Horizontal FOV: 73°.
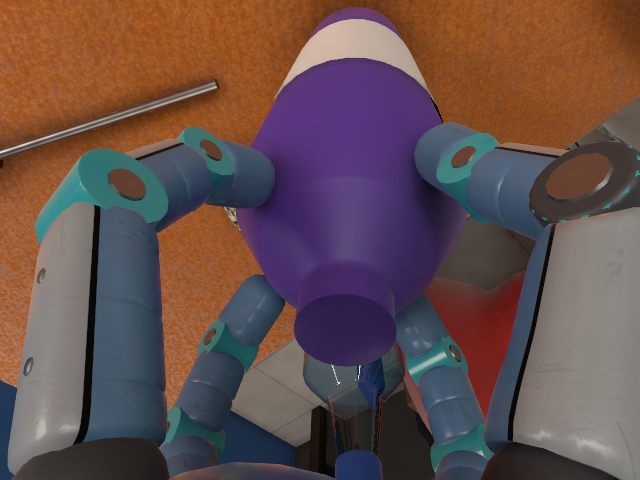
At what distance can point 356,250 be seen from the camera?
9.5 centimetres

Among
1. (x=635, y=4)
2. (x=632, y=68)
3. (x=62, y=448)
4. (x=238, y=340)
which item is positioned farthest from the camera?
(x=632, y=68)

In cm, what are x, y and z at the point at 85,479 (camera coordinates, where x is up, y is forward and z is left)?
(-2.3, 4.1, 2.2)

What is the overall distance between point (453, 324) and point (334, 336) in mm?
877

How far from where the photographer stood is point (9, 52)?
31.4 centimetres

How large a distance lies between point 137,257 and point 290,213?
48mm

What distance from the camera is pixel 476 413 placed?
115 mm

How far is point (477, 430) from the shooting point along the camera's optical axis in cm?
10.9

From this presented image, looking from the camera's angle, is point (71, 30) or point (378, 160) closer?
point (378, 160)

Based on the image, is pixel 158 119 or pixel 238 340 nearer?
pixel 238 340

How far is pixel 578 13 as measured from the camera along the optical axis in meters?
0.291

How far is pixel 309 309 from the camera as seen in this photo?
0.292 feet

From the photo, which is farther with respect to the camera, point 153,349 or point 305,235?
point 305,235

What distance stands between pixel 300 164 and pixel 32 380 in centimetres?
7.3

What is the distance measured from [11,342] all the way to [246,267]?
0.304m

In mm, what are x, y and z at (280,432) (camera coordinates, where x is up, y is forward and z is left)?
(-842, 1874, 173)

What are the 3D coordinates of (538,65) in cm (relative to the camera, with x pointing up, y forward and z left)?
(12.6, 31.0, -15.8)

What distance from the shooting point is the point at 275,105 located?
0.473ft

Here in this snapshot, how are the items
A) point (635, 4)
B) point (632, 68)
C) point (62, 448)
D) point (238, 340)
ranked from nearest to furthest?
point (62, 448), point (238, 340), point (635, 4), point (632, 68)

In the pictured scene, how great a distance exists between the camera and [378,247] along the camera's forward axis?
9.6 centimetres

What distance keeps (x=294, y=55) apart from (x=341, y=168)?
0.787ft

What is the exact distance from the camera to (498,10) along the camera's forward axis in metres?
0.291

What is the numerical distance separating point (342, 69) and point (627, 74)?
285 mm
